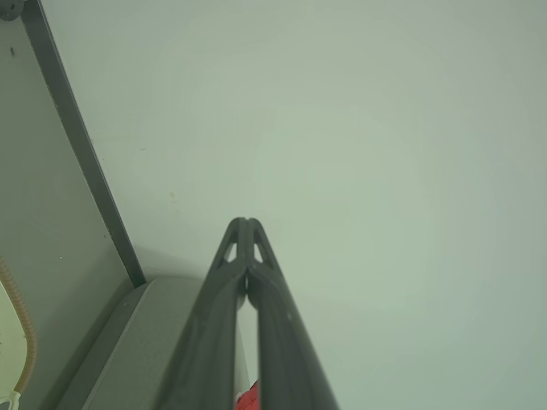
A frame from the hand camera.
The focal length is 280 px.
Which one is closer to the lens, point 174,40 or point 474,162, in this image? point 174,40
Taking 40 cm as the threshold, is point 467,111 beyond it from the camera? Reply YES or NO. YES
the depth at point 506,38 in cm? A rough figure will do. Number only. 50
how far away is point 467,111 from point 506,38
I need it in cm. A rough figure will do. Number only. 13
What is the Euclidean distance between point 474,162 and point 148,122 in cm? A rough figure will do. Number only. 70
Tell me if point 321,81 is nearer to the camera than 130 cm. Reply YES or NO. YES
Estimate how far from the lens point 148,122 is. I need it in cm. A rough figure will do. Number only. 59
